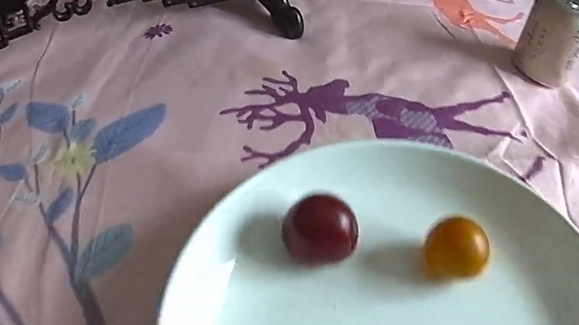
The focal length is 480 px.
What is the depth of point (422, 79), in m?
0.388
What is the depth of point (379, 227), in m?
0.278
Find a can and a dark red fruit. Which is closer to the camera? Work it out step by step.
Can: pixel (556, 32), depth ≈ 36.5 cm
Dark red fruit: pixel (320, 227), depth ≈ 23.9 cm
Depths: 23.9 < 36.5
Answer: dark red fruit
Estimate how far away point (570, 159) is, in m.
0.334
